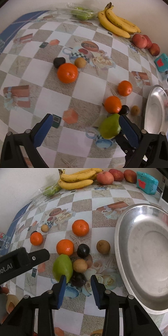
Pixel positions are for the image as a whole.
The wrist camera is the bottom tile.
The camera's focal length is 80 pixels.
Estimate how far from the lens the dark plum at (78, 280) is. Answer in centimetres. 12.6 cm
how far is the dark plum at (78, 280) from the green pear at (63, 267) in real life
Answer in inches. 1.3 in
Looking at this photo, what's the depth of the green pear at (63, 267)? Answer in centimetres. 12.3 cm
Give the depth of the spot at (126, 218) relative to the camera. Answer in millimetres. 133 mm
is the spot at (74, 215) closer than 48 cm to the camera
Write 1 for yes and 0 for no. 1
